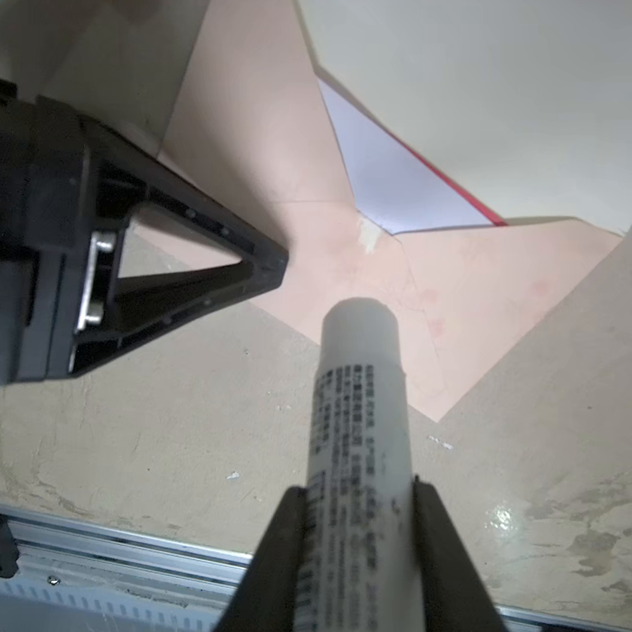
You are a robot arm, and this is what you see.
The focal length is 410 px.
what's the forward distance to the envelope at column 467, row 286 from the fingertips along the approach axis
~86 mm
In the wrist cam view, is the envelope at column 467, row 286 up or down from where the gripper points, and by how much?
11 mm up
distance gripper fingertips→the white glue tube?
~28 mm
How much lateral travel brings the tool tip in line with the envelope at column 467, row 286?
46 mm right
